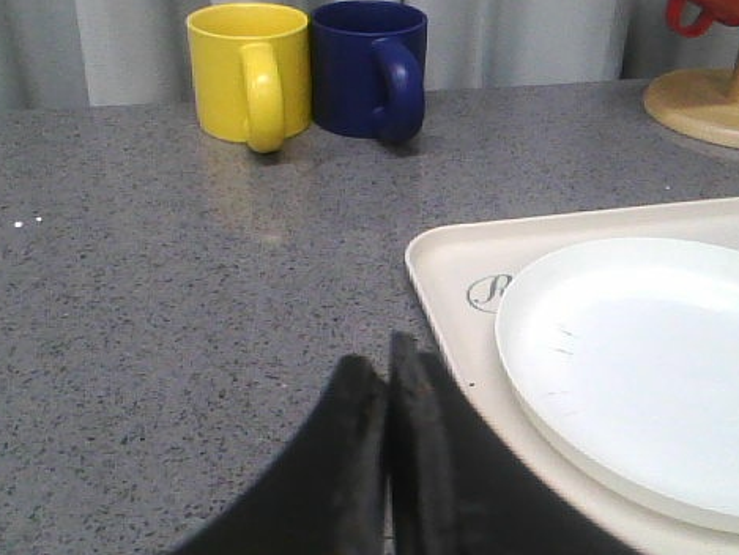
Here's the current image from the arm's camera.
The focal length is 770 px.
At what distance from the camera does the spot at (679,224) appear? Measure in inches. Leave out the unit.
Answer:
18.6
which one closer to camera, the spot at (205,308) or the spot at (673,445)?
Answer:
spot at (673,445)
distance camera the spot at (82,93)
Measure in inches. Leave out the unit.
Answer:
25.1
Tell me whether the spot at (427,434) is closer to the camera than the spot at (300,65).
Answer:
Yes.
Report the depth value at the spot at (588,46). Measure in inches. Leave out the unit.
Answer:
25.9
